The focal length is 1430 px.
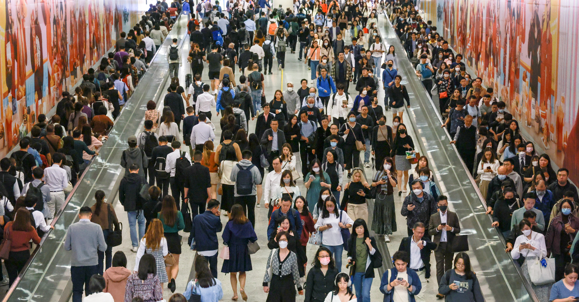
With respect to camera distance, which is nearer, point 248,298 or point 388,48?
point 248,298

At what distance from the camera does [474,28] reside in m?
47.7

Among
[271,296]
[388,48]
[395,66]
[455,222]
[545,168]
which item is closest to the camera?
[271,296]

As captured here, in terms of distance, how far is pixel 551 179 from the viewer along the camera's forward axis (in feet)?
73.5

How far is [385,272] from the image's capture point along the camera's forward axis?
52.2 ft

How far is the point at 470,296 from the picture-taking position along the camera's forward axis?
609 inches

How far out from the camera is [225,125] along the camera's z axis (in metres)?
26.1

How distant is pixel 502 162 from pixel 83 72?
22.4 metres

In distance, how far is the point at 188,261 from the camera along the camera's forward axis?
68.3 ft

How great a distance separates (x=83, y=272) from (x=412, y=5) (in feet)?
177

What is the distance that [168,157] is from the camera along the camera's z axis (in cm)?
2220

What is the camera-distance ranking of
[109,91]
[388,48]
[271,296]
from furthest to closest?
[388,48], [109,91], [271,296]

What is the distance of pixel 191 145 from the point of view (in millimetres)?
26406

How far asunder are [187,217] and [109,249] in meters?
3.06

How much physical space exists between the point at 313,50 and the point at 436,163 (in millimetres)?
11741

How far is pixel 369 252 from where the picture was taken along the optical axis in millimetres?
17406

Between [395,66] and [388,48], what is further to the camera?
[388,48]

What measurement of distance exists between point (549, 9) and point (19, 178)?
13.3 metres

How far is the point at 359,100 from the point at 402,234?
284 inches

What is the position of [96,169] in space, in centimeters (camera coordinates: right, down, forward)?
(-339, 33, 2502)

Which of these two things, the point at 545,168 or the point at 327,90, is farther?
the point at 327,90

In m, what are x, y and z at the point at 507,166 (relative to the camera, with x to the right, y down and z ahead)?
(3.36, 0.24, 21.97)

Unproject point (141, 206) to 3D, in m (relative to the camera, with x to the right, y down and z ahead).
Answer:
(-2.10, 0.78, 20.22)
